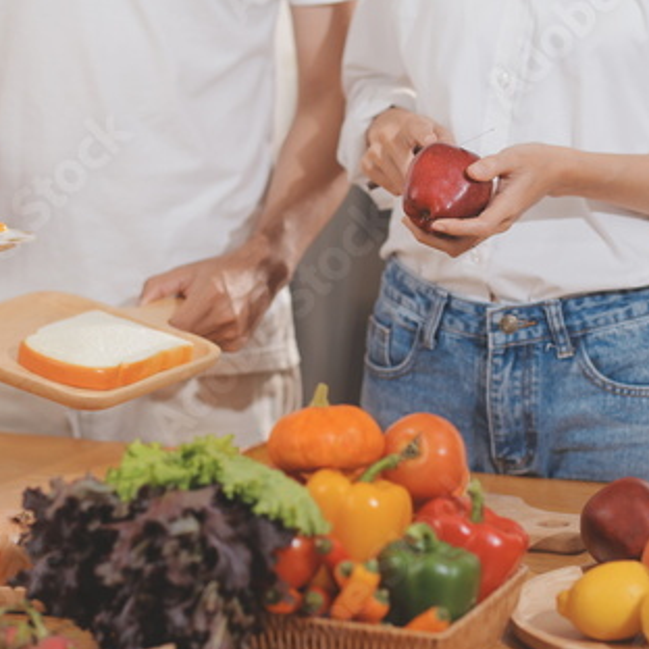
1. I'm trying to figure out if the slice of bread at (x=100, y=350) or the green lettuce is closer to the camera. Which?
The green lettuce.
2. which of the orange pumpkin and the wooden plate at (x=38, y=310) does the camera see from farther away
The wooden plate.
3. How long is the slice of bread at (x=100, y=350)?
0.15 m.
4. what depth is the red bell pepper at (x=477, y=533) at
1.47 m.
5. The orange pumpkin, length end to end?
0.08 m.
